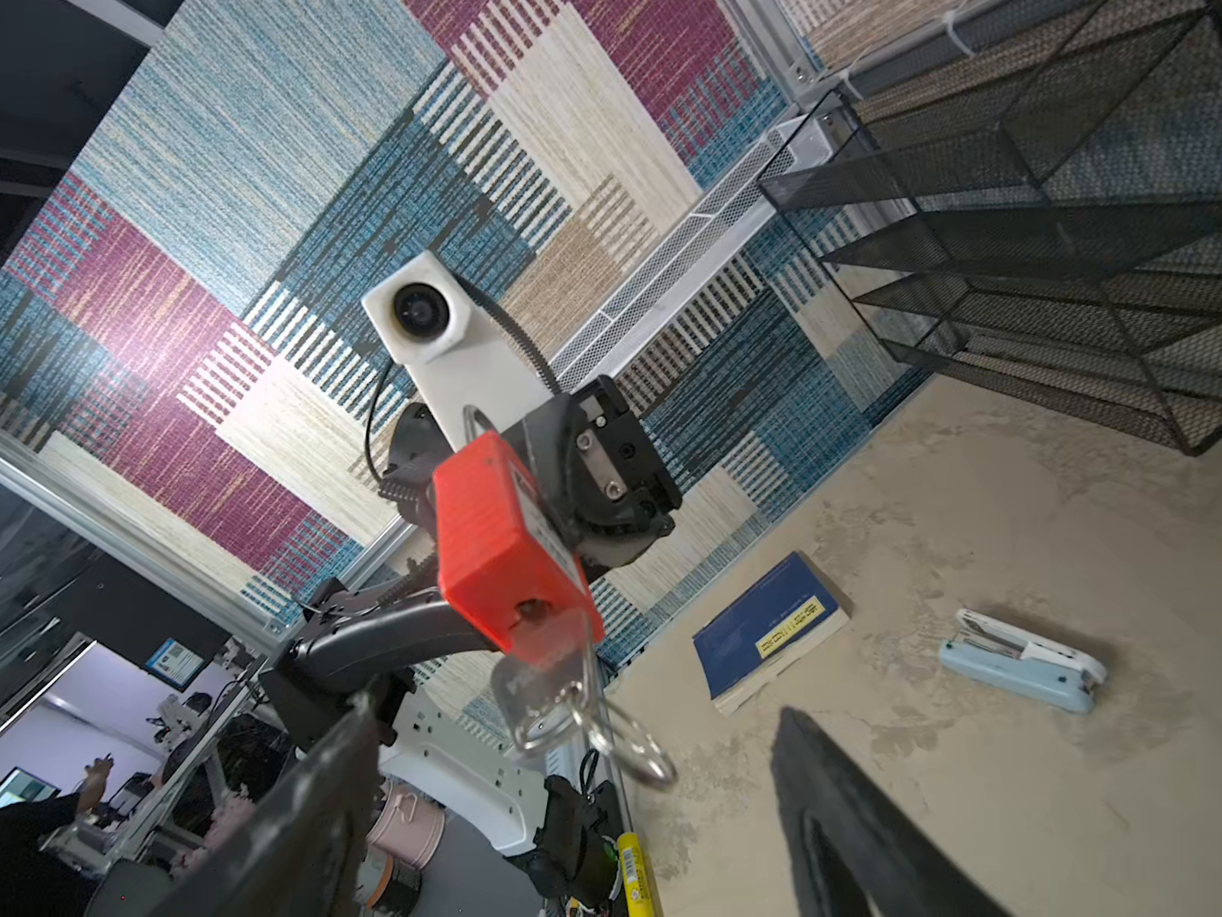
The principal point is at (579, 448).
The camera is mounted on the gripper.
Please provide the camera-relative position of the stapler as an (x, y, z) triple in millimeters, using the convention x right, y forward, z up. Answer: (357, 440, -159)
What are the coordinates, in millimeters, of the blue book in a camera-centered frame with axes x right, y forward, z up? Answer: (257, 634, -189)
